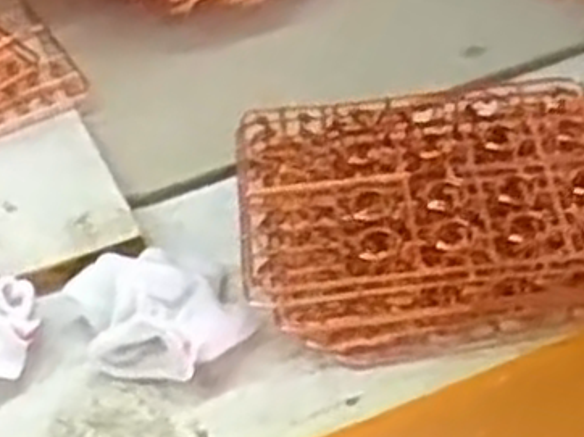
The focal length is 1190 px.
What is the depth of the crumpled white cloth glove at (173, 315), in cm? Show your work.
Edges: (81, 317), (257, 317)
Physical span ≈ 10.3 cm
Span in pixels = 257 - 81 = 176 px
Depth = focal length * physical span / span in pixels = 1190 * 10.3 / 176 = 69.6 cm
